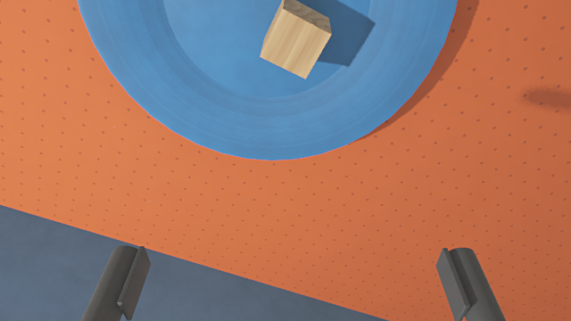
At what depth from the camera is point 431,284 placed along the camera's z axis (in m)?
0.46

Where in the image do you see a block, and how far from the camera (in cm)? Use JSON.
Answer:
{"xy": [296, 37], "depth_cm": 24.3}

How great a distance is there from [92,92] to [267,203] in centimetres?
19.2

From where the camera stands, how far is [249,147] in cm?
32.4

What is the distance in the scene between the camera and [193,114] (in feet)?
1.02

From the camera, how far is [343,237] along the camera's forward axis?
1.366 ft

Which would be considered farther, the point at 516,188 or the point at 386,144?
the point at 516,188

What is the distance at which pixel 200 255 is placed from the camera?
1.462ft

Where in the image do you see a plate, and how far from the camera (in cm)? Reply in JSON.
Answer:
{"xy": [253, 96], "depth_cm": 30.9}

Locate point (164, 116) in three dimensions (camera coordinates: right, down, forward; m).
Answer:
(-0.099, -0.036, 0.307)

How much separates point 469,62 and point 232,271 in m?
0.34

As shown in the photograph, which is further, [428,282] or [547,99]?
[428,282]

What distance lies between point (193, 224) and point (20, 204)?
187 mm

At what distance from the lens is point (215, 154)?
0.35m

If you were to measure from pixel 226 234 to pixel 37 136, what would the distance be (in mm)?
208

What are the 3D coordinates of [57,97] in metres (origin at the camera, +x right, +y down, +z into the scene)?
(-0.196, -0.054, 0.322)

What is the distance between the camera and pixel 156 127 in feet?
1.10

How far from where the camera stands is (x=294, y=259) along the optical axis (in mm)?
443

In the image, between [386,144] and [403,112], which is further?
[386,144]
